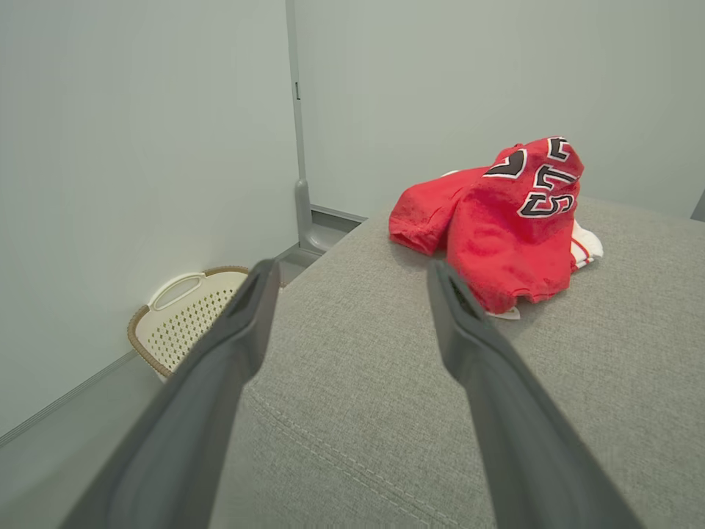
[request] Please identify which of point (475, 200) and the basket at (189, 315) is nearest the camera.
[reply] point (475, 200)
